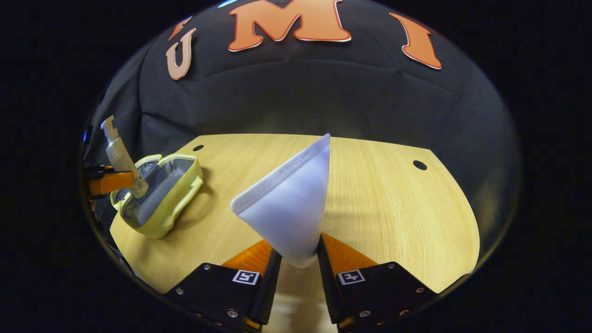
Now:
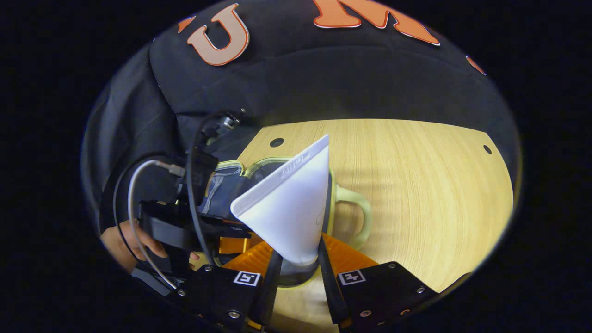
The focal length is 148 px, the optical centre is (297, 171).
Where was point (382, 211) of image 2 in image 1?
[223, 206]
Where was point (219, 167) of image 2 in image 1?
[151, 159]
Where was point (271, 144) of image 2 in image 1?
[194, 149]
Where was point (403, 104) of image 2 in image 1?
[305, 116]
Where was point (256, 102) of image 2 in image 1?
[192, 113]
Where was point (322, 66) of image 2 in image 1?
[231, 85]
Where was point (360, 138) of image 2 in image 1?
[252, 148]
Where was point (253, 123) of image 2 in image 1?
[192, 130]
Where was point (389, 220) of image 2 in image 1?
[224, 215]
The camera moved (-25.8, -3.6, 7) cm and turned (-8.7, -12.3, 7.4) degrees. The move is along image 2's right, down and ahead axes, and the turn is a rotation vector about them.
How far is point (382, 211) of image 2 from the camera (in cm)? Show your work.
In image 1: (223, 206)
Lens distortion: too large to triangulate
Depth by eye ≈ 25.5 cm
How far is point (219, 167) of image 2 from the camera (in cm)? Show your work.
In image 1: (151, 159)
Lens distortion: too large to triangulate
Depth by eye ≈ 39.2 cm
